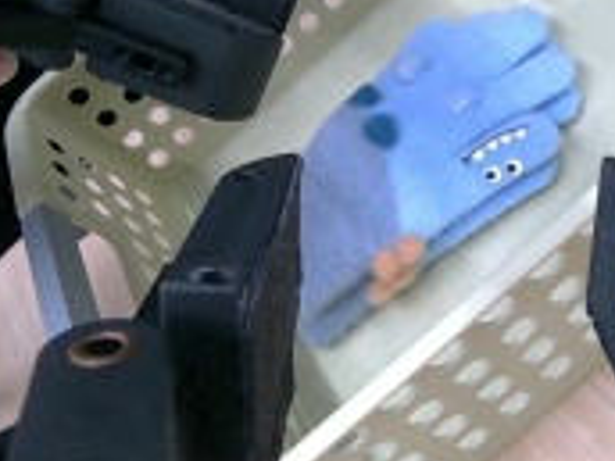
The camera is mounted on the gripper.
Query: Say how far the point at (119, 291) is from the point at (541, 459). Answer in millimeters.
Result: 203
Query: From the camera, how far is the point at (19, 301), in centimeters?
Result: 39.8
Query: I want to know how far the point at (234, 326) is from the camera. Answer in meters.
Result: 0.072
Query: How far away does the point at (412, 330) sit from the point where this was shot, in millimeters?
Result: 265
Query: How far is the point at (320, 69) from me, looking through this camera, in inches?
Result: 13.8
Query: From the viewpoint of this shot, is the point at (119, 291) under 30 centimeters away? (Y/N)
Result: N.
